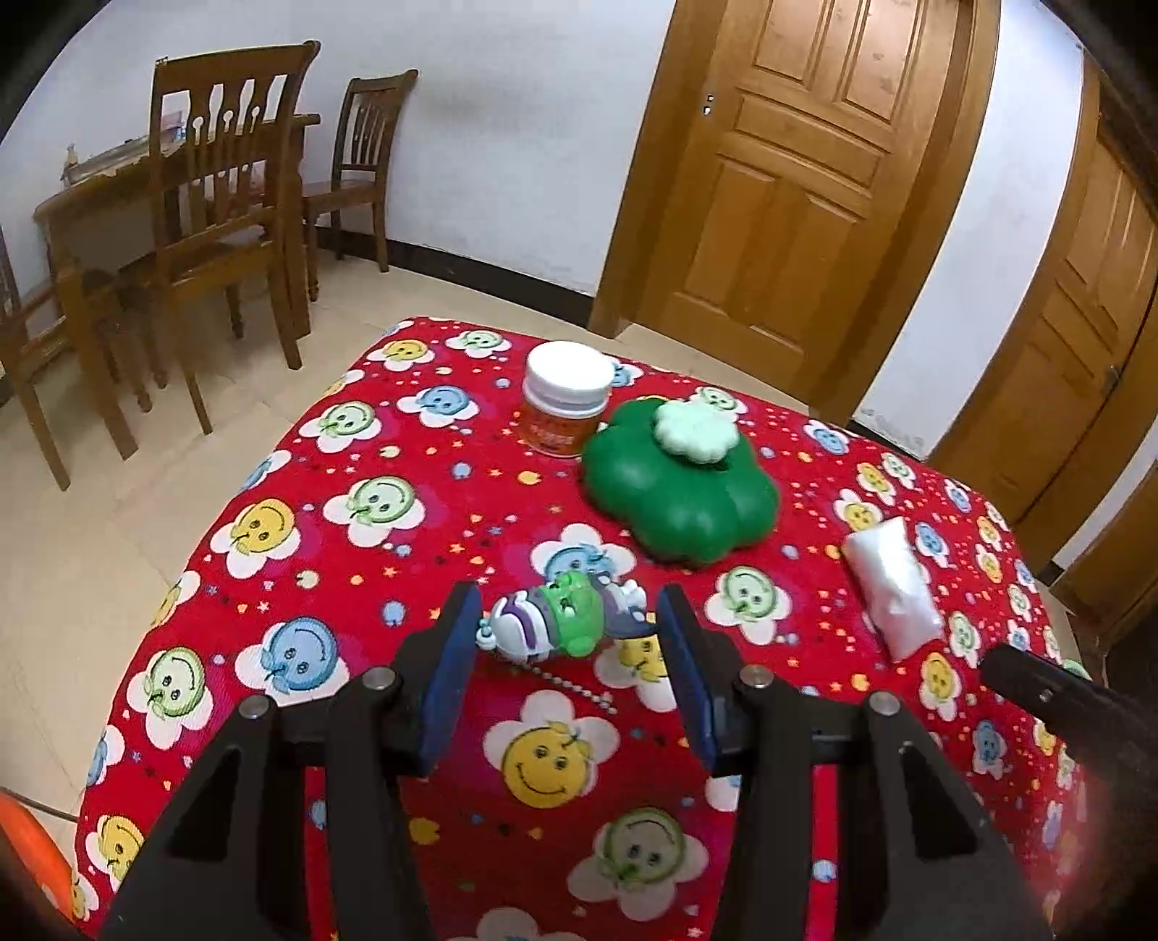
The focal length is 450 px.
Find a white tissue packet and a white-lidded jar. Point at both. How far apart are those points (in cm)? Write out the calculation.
White tissue packet: at (878, 554), depth ≈ 17.6 cm
White-lidded jar: at (569, 377), depth ≈ 18.9 cm
Gap in the image plane ≈ 16.8 cm
Depth gap = 18.9 - 17.6 = 1.3 cm
Total distance = √(gap in the image plane² + depth gap²) = √(16.8² + 1.3²) = 16.9 cm
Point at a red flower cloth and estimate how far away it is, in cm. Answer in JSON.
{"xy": [323, 563], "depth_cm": 14.3}
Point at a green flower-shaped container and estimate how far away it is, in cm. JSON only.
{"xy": [685, 511], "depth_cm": 17.3}
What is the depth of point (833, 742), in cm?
6.1
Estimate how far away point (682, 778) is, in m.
0.115
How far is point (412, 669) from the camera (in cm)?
7.8
